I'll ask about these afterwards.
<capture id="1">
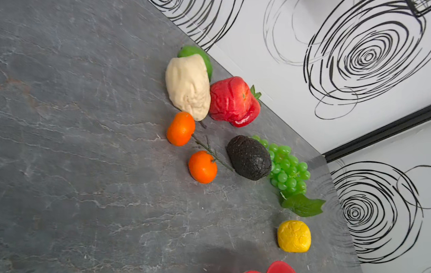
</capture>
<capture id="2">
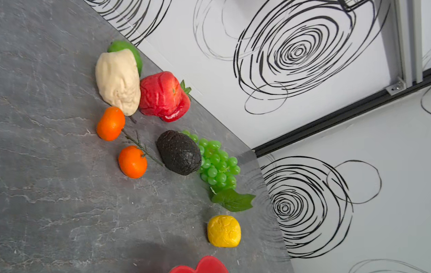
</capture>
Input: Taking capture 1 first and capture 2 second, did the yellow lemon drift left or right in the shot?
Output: left
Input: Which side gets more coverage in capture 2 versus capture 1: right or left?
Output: right
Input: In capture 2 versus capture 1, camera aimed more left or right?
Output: right
